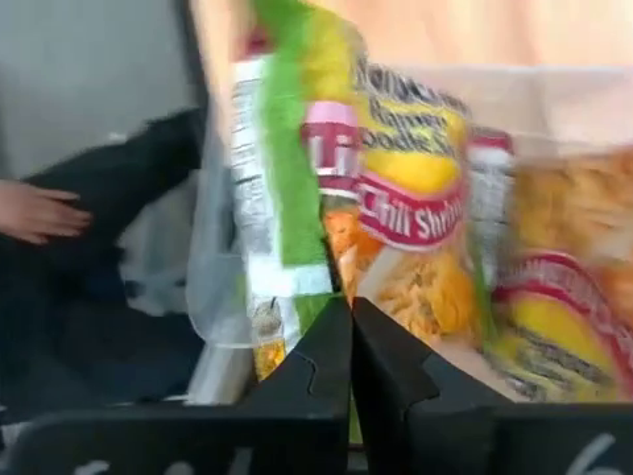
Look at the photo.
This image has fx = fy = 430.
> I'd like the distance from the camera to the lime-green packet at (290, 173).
4.3 inches.
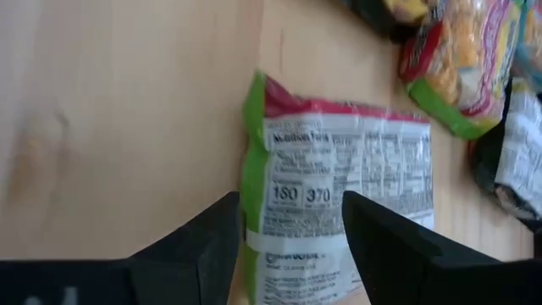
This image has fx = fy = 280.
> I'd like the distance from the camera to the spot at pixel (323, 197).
4.9 inches.
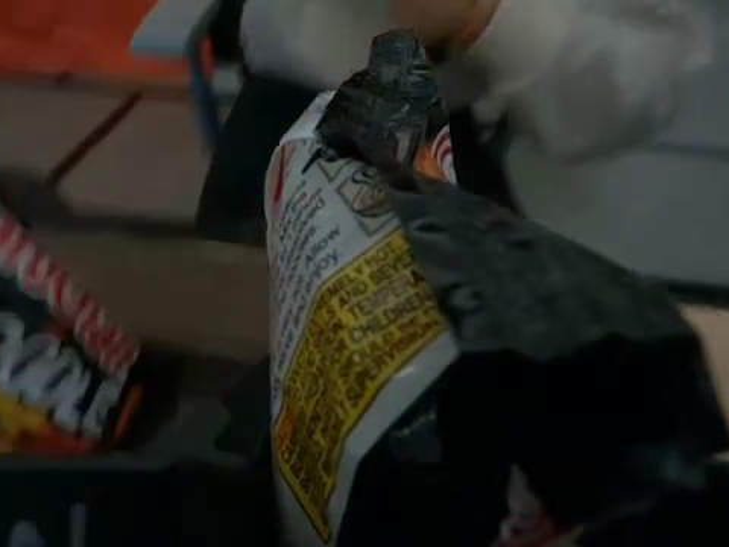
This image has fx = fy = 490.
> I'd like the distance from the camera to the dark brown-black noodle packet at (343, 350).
2.5 inches.
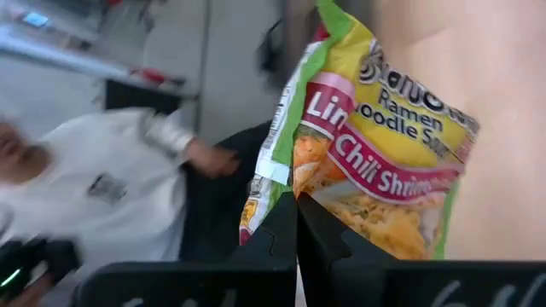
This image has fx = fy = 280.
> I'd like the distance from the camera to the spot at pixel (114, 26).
96.0 inches.
